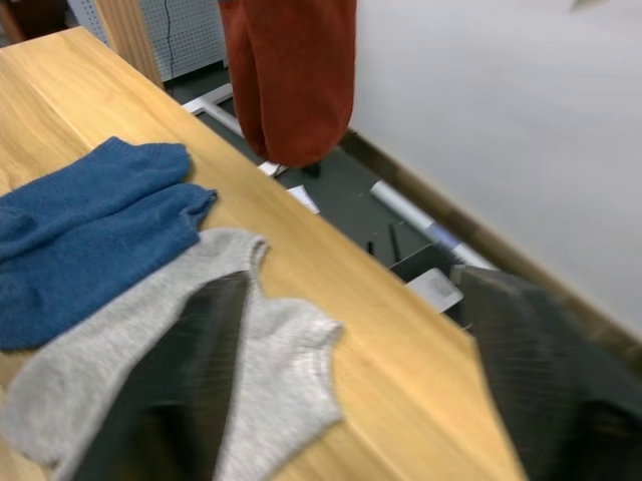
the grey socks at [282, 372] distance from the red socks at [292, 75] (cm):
20.8
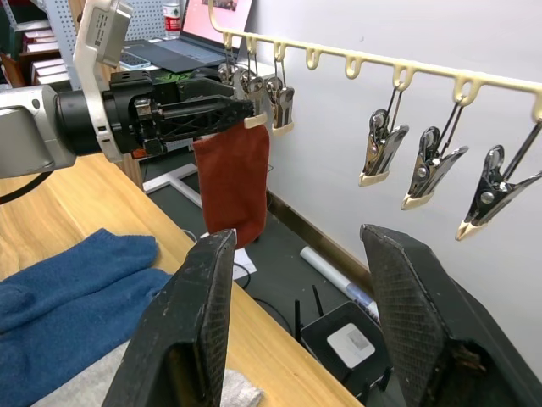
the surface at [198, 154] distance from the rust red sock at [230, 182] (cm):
4.9
